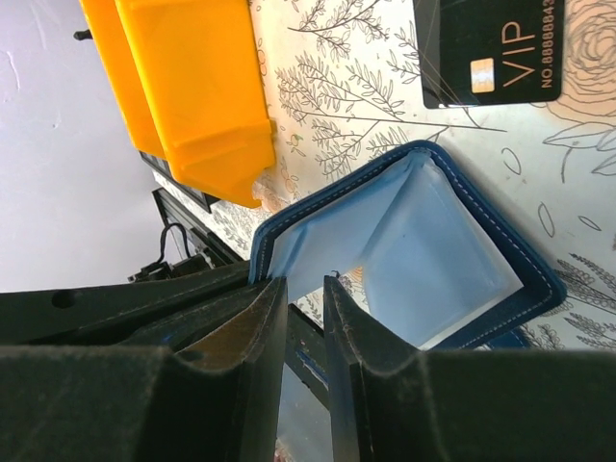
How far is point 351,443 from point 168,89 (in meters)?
0.21

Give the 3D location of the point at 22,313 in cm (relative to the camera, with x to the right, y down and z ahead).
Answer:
(-10.1, 2.8, 13.1)

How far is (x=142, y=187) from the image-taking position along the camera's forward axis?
2.570 feet

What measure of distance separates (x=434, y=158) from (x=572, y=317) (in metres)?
0.08

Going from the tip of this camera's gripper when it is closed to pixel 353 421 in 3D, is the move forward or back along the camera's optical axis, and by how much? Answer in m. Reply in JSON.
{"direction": "back", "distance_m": 0.082}

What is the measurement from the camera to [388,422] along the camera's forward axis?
5.2 cm

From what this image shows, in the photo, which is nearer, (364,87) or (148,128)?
(364,87)

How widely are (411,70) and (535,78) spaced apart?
0.05m

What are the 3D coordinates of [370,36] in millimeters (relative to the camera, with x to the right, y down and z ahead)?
(28, -89, 168)

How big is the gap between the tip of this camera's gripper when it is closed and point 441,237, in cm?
6.0

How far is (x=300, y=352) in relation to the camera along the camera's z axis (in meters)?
0.43

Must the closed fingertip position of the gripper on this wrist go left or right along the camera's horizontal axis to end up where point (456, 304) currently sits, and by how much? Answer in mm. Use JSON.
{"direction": "right", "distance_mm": 64}

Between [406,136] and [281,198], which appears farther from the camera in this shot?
[281,198]

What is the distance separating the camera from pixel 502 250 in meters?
0.14

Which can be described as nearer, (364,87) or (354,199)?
(354,199)

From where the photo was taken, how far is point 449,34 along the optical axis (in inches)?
5.40

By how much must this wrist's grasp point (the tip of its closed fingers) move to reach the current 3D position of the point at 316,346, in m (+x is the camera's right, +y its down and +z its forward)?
(0.009, 0.095, 0.241)

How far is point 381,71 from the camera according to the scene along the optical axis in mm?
171

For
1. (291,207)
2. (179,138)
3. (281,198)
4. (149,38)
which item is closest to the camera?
(291,207)

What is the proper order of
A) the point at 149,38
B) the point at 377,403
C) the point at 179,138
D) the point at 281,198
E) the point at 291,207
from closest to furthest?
1. the point at 377,403
2. the point at 291,207
3. the point at 149,38
4. the point at 179,138
5. the point at 281,198

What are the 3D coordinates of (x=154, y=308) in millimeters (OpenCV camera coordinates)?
(-60, 29, 146)

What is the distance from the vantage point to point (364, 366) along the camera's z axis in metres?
0.06

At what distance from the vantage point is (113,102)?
699 millimetres

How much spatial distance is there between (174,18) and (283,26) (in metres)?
0.06

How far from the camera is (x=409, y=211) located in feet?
0.54

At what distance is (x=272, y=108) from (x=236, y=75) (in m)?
0.03
